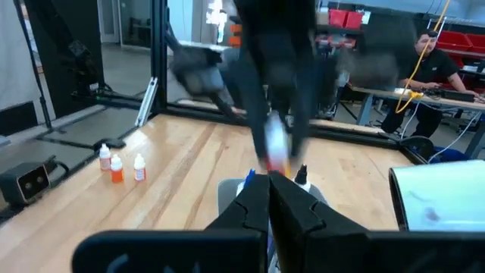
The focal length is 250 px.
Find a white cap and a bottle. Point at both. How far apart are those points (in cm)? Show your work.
White cap: at (117, 164), depth ≈ 41.0 cm
Bottle: at (140, 171), depth ≈ 42.6 cm
Offset across the image ≈ 3.6 cm
Depth offset = 42.6 - 41.0 = 1.6 cm
Distance = √(offset across the image² + depth offset²) = √(3.6² + 1.6²) = 3.9 cm
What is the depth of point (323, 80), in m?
0.20
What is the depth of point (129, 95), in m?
0.79
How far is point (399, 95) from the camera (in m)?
2.02
